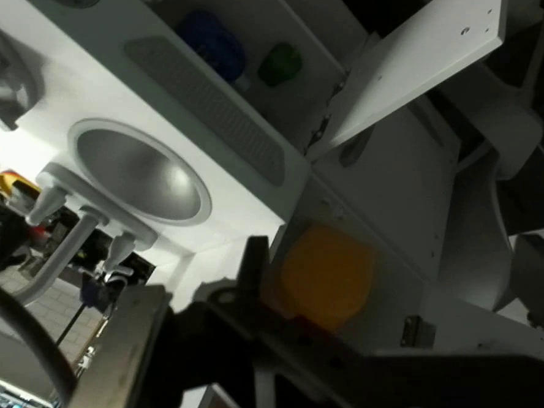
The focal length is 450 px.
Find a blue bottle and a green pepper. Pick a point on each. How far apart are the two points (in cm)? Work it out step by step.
Blue bottle: at (212, 43), depth ~ 60.1 cm
Green pepper: at (281, 65), depth ~ 60.1 cm
Difference across the image ~ 9.6 cm
Depth difference = 60.1 - 60.1 = 0.0 cm
Distance = sqrt(difference across the image**2 + depth difference**2) = sqrt(9.6**2 + 0.0**2) = 9.6 cm
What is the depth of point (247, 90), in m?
0.688
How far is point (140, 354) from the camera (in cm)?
9.0
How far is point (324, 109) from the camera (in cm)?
57.8
